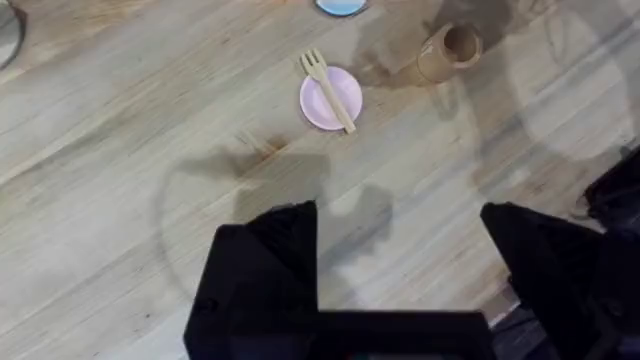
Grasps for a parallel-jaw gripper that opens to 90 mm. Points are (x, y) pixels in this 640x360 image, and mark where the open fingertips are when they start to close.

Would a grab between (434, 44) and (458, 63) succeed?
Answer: No

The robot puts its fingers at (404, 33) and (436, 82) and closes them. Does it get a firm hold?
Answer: No

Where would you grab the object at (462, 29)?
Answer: [[429, 27], [463, 79]]

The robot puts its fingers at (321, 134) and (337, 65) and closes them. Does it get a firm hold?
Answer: Yes

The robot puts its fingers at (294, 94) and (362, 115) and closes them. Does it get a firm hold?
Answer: Yes

